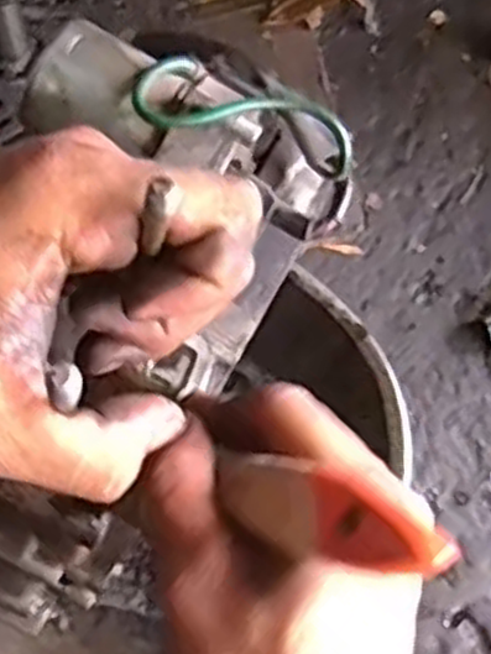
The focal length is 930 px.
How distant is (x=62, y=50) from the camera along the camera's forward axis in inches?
13.84

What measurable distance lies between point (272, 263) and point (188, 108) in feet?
0.238

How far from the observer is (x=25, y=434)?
0.215 metres

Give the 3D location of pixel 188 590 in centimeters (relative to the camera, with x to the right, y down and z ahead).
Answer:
(-1.6, 7.3, 25.9)

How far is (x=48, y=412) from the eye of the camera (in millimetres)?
217

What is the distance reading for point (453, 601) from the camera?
580mm

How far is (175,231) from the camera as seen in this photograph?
0.718ft

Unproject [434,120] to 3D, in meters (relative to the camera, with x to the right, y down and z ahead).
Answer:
(0.147, -0.160, 0.714)

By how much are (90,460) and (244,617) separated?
0.220 feet

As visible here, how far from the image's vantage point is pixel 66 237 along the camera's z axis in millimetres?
215

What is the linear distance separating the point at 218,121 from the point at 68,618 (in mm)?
330

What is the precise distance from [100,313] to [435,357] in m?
0.427

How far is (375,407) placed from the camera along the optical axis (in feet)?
1.774

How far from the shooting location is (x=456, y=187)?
0.693 metres

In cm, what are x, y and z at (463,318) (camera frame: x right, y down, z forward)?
(15.3, -0.7, 65.2)

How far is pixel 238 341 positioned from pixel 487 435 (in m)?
0.297

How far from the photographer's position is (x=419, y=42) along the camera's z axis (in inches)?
29.12
